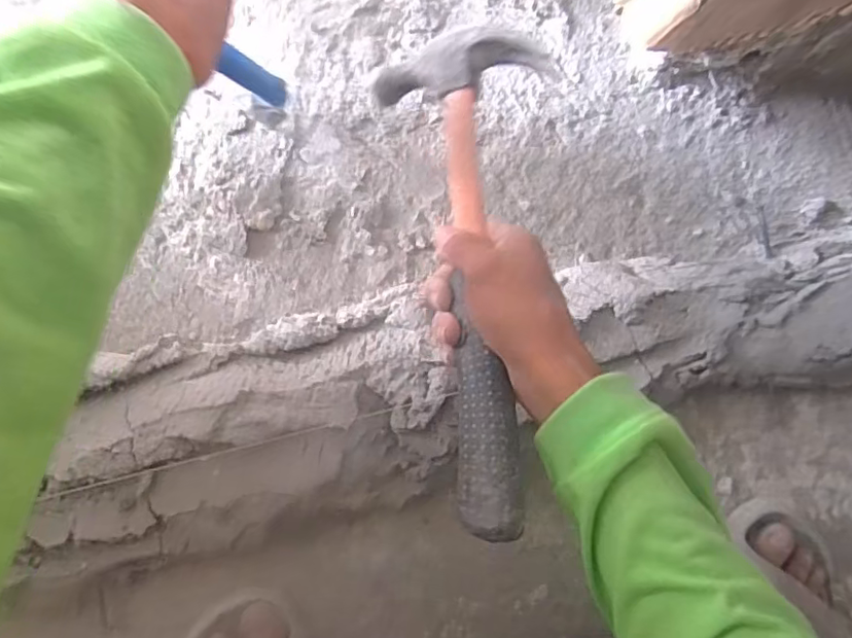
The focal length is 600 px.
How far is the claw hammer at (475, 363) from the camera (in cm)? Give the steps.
Opposite edges: (498, 26), (468, 532)
True span parallel to the image plane ≈ 31.9 cm
Span in the image = √((498 - 468)² + (532 - 26)²) = 507 px
Distance from the camera = focal length · true span / span in the image = 600 · 31.9 / 507 = 37.8 cm
